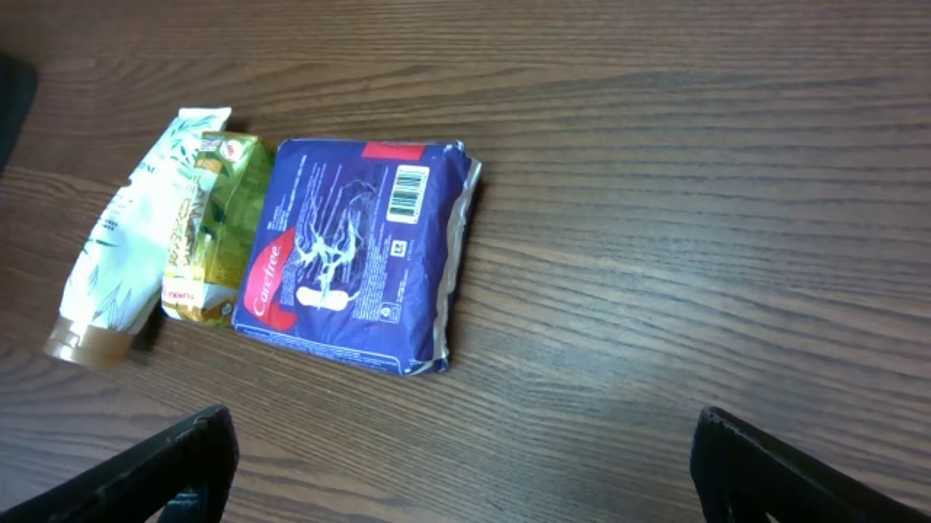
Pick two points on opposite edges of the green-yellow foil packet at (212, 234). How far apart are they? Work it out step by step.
Real size ≈ 12.8 cm
Edges: (190, 320), (240, 133)
Size in the image = √((240 − 190)² + (320 − 133)²) = 194 px
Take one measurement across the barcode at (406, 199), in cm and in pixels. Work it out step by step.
Real size ≈ 3.2 cm
Edges: (402, 222), (413, 166)
Size in the image = √((413 − 402)² + (222 − 166)²) = 57 px
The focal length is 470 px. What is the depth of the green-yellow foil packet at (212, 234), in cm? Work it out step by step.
Depth = focal length × real size / size in the image = 470 × 12.8 / 194 = 31.0 cm
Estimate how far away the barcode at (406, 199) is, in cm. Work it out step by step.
Depth = focal length × real size / size in the image = 470 × 3.2 / 57 = 26.4 cm
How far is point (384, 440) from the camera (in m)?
0.291
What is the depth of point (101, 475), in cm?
6.5
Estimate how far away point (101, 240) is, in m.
0.304
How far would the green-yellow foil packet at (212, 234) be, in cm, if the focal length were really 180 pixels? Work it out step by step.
Depth = focal length × real size / size in the image = 180 × 12.8 / 194 = 11.9 cm
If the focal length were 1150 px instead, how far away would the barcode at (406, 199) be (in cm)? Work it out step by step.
Depth = focal length × real size / size in the image = 1150 × 3.2 / 57 = 64.6 cm
